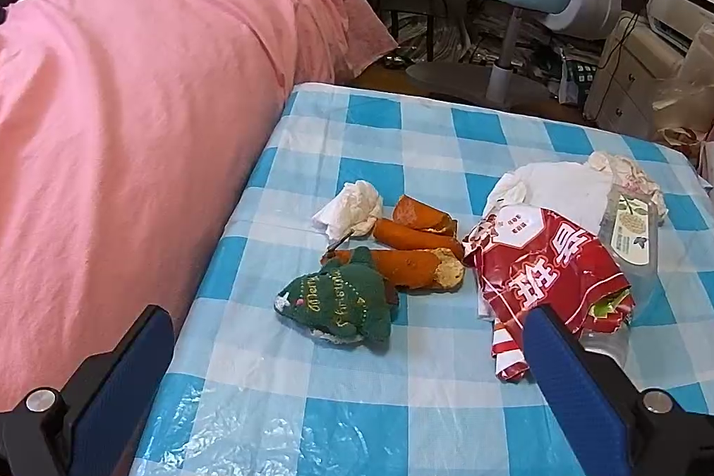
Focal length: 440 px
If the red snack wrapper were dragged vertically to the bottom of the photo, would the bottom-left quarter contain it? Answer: no
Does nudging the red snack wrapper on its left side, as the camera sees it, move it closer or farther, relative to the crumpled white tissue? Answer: farther
